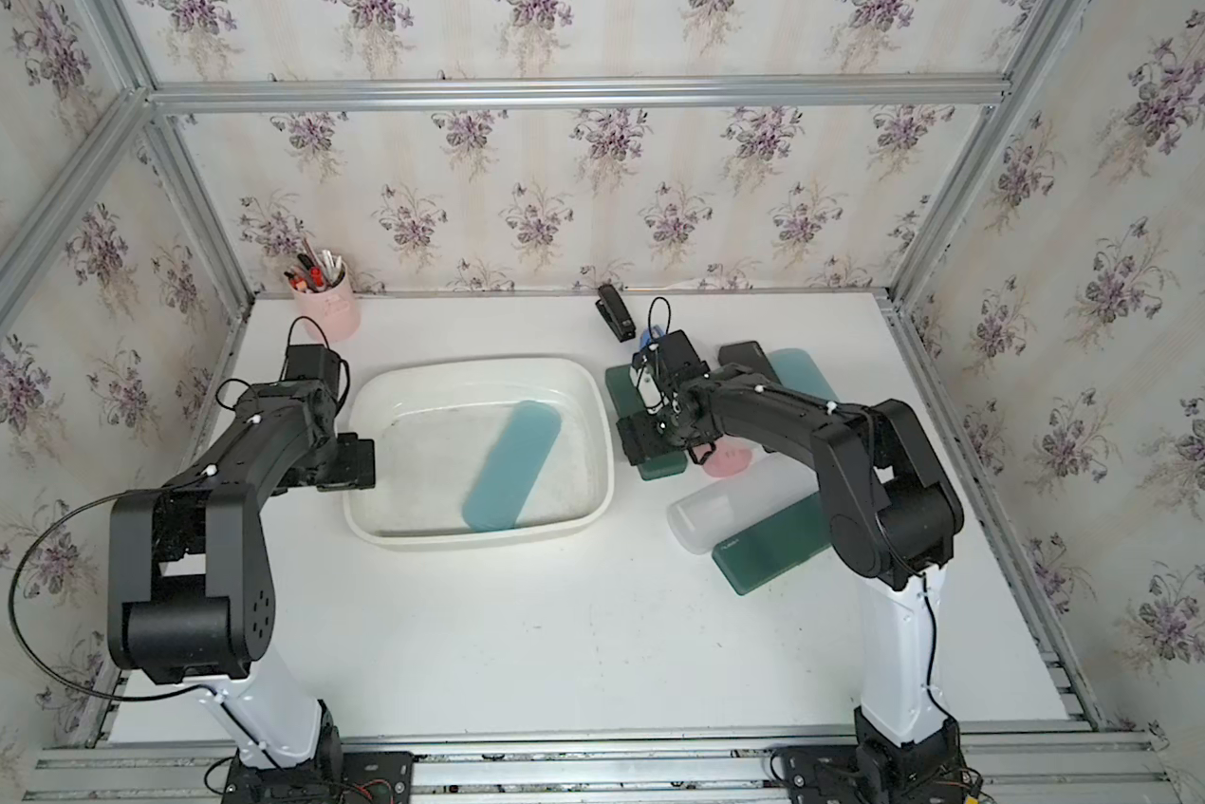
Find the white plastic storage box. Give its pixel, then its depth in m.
(436, 420), 1.060 m
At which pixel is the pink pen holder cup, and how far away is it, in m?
(337, 307), 1.099 m
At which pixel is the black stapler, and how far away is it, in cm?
(614, 311), 116.3 cm
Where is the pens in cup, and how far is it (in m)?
(307, 278), 1.073 m
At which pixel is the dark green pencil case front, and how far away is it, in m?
(751, 558), 0.909 m
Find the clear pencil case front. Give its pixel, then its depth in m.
(701, 519), 0.943 m
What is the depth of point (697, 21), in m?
0.93
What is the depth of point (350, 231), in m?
1.17
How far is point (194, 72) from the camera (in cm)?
94.7
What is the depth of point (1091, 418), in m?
0.87
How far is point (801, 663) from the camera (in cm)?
84.6
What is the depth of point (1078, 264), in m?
0.88
